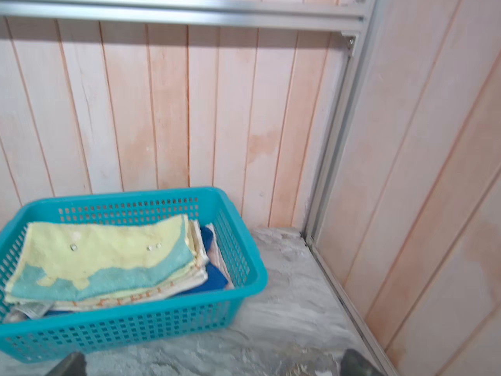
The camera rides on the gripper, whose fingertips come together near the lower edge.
Operator: Still short of the teal basket at pixel (x=115, y=199) after the jaws advance 90 centimetres straight ahead?
Robot: no
Operator: State whether the towels at pixel (x=106, y=261) appears left or right of the gripper.
Robot: With respect to the fingers, the towels at pixel (x=106, y=261) are located on the left.
Operator: Which way is the teal basket at pixel (x=115, y=199) from the fingertips, left or right, and how far? Report lengths in centimetres.
Robot: The side offset from the fingertips to the teal basket at pixel (x=115, y=199) works out to 17.2 centimetres left.
Operator: What's the distance from my viewpoint to the towels at pixel (x=106, y=261)? Report lengths in centimetres.
Robot: From where the picture was taken, the towels at pixel (x=106, y=261) are about 39.5 centimetres away.
